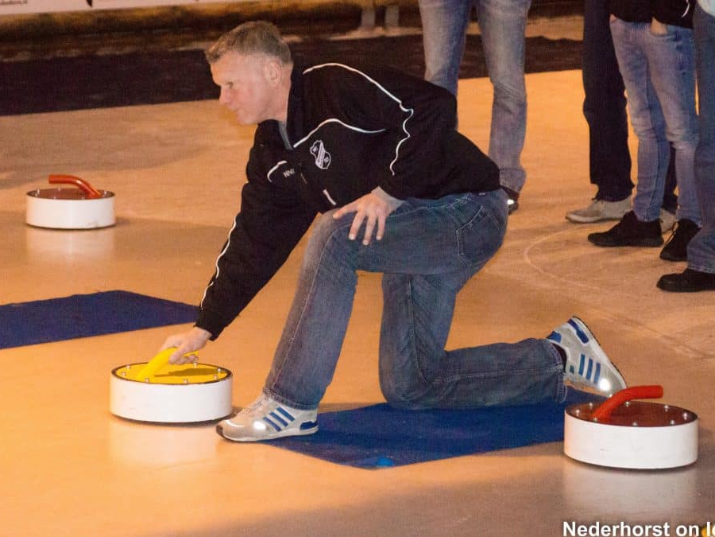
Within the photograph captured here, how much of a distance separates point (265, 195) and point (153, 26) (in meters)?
17.3

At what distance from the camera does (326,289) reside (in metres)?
6.95

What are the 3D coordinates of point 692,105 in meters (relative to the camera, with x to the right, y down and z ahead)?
(1.21, -0.59, 10.85)

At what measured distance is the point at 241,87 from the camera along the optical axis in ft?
22.8

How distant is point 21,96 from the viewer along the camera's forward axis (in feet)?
62.1

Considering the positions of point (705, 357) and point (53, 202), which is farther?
point (53, 202)

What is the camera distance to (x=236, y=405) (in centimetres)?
776

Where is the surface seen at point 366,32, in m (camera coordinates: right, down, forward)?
(0.08, -2.03, 25.76)

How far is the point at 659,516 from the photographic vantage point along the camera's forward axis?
20.4ft

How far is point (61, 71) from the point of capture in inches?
827

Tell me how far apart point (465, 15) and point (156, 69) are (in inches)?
362

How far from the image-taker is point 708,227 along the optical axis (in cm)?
1014

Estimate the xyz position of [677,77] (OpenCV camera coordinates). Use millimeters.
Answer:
(1147, -684, 10750)

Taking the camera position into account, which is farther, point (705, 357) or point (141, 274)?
point (141, 274)

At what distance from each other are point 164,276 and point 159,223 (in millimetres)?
1711

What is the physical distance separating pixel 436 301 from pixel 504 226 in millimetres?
251

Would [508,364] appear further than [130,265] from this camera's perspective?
No

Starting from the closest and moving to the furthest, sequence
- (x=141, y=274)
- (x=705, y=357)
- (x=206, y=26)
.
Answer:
(x=705, y=357) < (x=141, y=274) < (x=206, y=26)

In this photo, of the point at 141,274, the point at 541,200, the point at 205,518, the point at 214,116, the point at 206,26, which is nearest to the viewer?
the point at 205,518

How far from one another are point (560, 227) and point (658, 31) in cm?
171

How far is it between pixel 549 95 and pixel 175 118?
10.1ft

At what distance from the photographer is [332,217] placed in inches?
274

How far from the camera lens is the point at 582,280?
34.4ft
